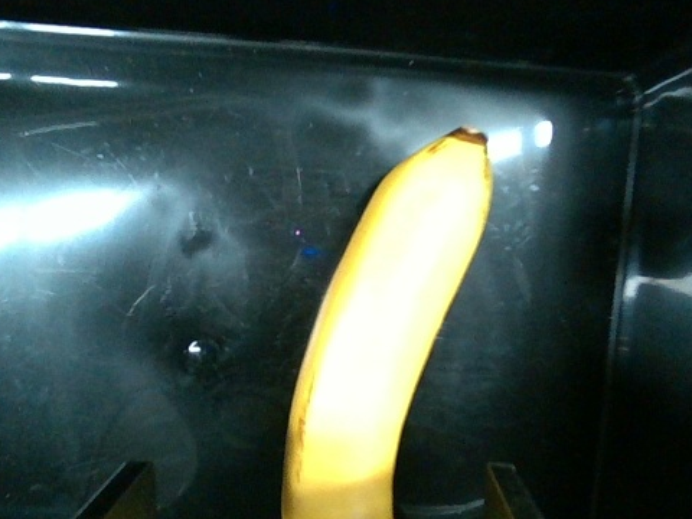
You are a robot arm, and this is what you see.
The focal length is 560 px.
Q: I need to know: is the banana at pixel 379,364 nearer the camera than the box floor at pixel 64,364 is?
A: yes
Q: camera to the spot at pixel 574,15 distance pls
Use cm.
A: Looks like 16.0 centimeters.
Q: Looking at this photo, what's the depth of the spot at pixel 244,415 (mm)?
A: Around 200 millimeters.
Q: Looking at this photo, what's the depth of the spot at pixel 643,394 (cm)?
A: Depth: 18.9 centimeters.
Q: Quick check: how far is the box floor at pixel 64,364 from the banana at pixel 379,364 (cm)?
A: It comes to 11.6 centimeters.
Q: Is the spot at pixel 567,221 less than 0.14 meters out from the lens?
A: no
